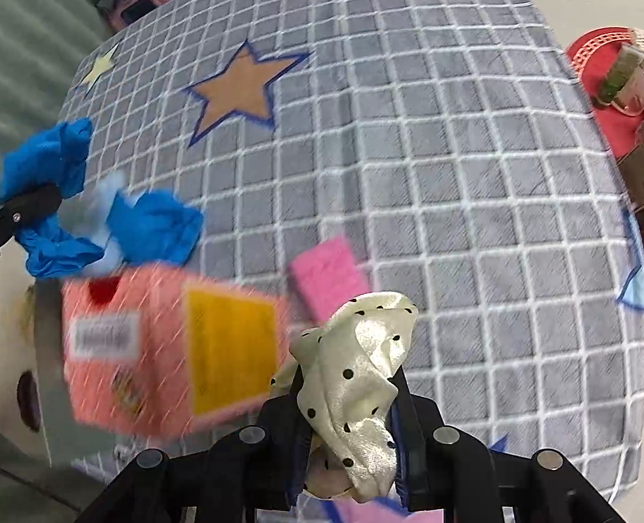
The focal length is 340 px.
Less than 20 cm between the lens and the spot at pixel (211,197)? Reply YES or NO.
NO.
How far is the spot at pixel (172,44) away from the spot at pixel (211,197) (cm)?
Just about 30.2 cm.
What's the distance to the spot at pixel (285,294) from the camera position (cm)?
Somewhere near 27.1 cm.
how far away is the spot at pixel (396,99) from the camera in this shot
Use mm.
About 279 mm from the camera.
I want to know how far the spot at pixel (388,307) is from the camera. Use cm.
Looks like 10.6 cm.
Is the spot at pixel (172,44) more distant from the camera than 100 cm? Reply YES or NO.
NO.
